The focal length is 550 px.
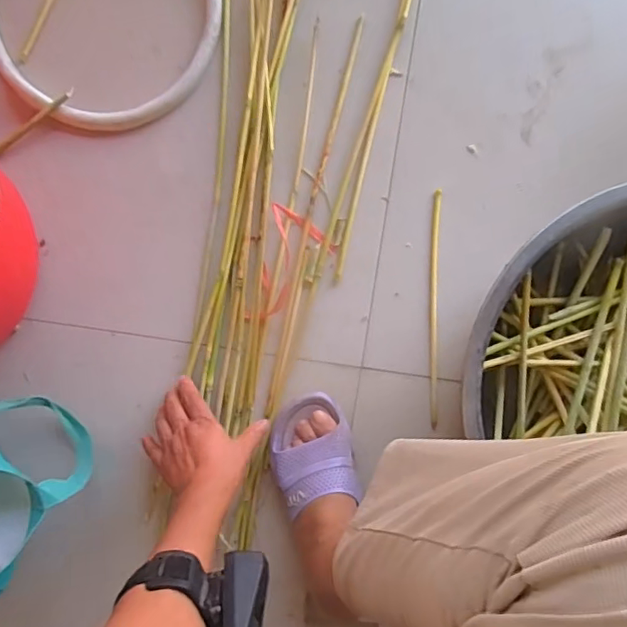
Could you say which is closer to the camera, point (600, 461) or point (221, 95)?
point (600, 461)

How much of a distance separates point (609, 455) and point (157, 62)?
60.9 centimetres

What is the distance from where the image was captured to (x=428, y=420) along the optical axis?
640 mm

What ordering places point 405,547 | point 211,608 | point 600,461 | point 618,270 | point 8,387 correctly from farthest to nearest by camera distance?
1. point 8,387
2. point 618,270
3. point 211,608
4. point 405,547
5. point 600,461

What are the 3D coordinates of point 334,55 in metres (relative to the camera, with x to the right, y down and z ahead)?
(0.022, -0.280, 0.645)

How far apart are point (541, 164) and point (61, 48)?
21.82 inches

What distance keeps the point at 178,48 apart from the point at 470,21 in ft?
1.062

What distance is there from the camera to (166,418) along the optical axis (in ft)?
1.889

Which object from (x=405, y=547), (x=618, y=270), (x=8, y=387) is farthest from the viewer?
(x=8, y=387)

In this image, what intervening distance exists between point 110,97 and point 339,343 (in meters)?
0.375

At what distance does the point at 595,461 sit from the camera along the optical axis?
0.763 ft

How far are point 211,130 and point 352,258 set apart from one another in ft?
0.699

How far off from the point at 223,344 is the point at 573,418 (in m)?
0.385

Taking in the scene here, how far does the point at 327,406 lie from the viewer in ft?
2.022

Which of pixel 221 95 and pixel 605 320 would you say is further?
pixel 221 95

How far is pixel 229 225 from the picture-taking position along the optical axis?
2.064 feet

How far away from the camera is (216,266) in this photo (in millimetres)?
633

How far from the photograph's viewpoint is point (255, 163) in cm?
63.1

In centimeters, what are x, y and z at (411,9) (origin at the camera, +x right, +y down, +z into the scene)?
(10.7, -32.9, 65.3)

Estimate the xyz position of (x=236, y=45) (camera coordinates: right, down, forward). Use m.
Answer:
(-0.086, -0.290, 0.640)

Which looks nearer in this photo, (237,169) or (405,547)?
(405,547)

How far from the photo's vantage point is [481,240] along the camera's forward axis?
65.0 cm

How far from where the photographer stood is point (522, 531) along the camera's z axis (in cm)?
23.5
